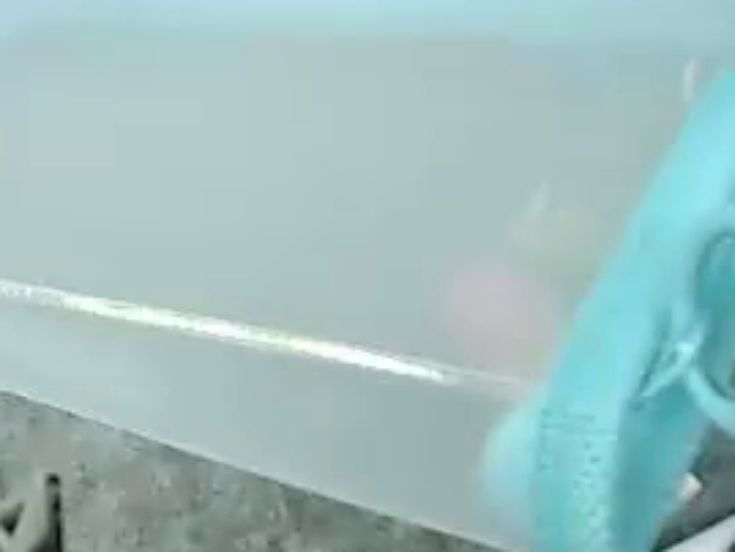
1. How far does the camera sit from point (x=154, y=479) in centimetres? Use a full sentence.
The camera depth at point (x=154, y=479) is 22.2 centimetres.
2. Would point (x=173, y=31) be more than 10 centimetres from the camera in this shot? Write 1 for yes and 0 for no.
1
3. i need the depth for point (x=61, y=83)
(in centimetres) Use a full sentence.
The distance between the lens and point (x=61, y=83) is 26.9 centimetres.
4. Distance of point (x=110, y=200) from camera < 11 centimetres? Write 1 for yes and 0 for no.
0
